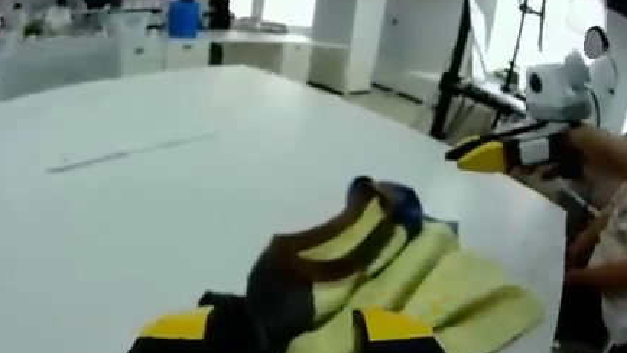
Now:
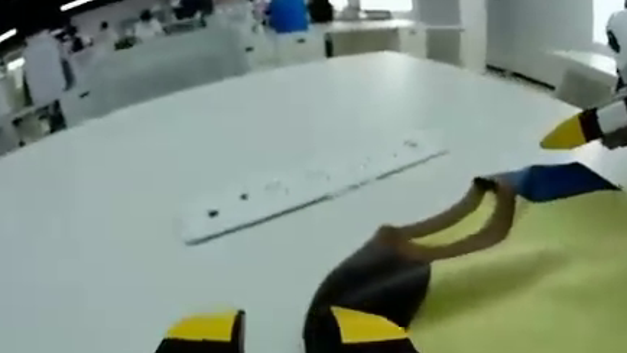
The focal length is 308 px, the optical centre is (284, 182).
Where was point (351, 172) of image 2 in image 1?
[145, 143]
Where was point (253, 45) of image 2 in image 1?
[144, 47]
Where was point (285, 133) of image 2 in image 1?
[121, 120]
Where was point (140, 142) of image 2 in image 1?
[32, 121]
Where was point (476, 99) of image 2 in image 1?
[277, 104]
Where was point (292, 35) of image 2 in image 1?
[181, 41]
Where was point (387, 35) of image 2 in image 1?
[272, 49]
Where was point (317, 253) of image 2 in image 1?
[106, 178]
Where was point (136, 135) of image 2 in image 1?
[30, 116]
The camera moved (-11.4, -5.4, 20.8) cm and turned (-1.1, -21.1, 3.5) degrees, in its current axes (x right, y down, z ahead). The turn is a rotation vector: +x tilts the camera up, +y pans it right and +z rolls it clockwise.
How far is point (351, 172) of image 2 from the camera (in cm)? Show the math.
Match in image 1: (145, 143)
Lens distortion: too large to triangulate
Estimated depth ~ 30.0 cm
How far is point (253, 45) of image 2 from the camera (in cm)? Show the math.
Match in image 1: (144, 47)
Lens distortion: too large to triangulate
Estimated depth ~ 199.6 cm
